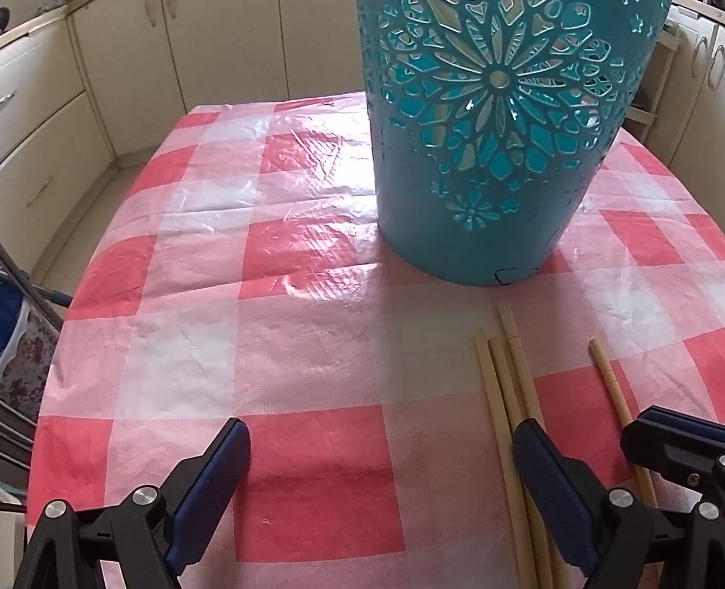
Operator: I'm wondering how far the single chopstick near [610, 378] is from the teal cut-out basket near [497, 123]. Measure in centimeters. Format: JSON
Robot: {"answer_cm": 11.5}
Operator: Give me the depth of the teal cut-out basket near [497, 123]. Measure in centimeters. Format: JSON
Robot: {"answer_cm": 9.6}
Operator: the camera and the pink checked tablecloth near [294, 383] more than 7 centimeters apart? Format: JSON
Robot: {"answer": true}
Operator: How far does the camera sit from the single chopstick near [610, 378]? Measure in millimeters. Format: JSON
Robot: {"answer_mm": 126}
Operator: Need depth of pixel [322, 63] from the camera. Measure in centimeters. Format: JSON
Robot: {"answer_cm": 91.7}
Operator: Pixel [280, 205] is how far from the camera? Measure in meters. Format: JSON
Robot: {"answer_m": 0.200}
